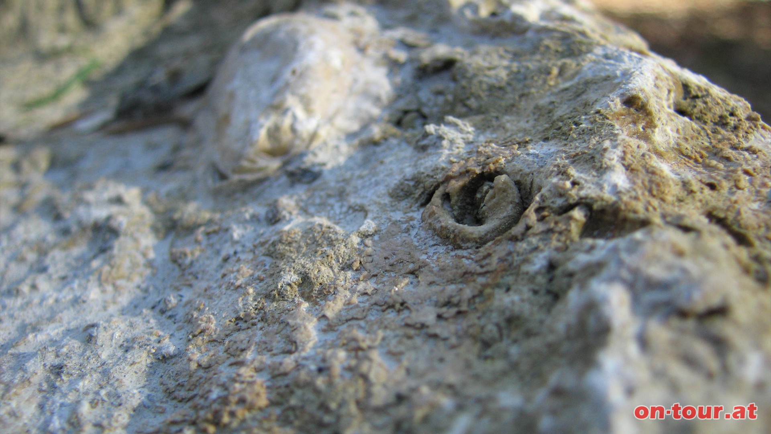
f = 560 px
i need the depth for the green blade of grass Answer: about 20.3cm
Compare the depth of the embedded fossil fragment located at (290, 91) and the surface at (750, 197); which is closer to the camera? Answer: the surface at (750, 197)
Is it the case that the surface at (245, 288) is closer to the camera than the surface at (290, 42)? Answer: yes
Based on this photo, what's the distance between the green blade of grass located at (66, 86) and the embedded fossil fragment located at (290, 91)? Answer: about 11.8cm
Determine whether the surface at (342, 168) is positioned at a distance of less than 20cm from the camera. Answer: yes
